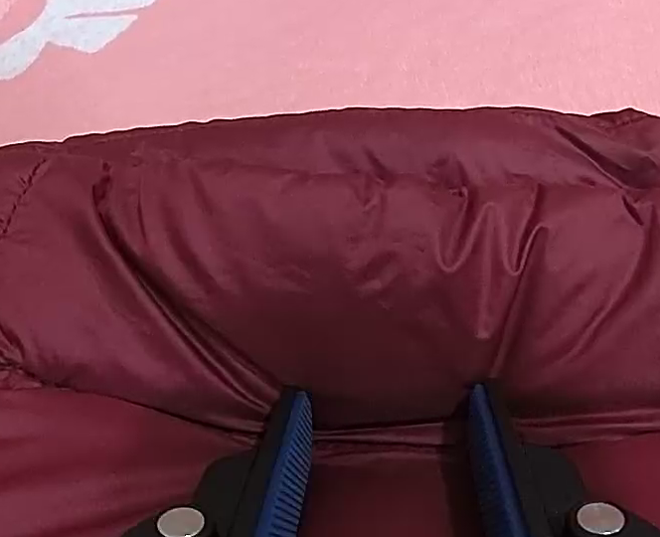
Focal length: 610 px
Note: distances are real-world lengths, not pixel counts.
The straight-line distance between the spot at pixel x=587, y=193 and the spot at pixel x=478, y=310 is 33 millimeters.
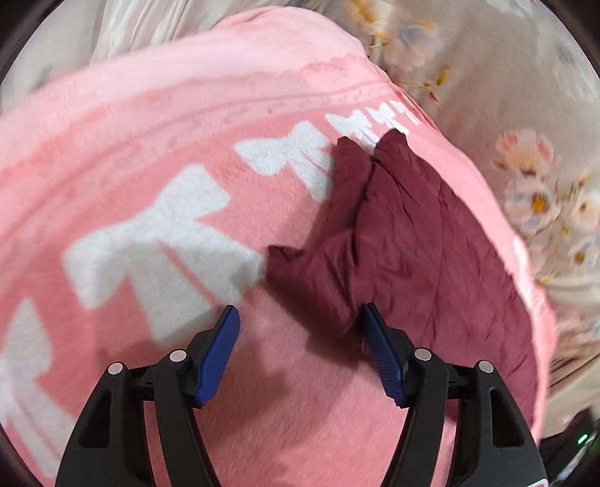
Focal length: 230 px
The straight-line distance between the spot at pixel x=366, y=421 and the spot at pixel x=416, y=237 is 132 millimeters.
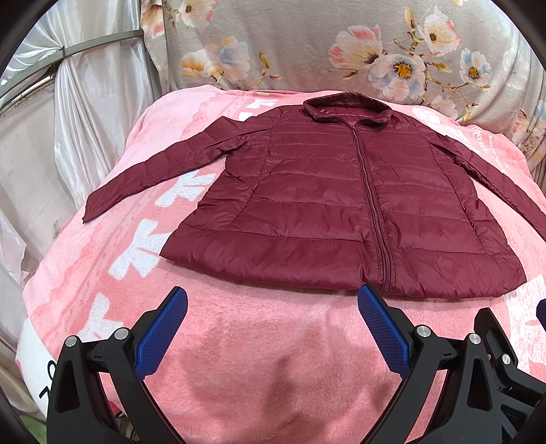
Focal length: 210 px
The straight-line distance between the spot at pixel x=431, y=249 and the spot at pixel x=334, y=69 is 643 millimeters.
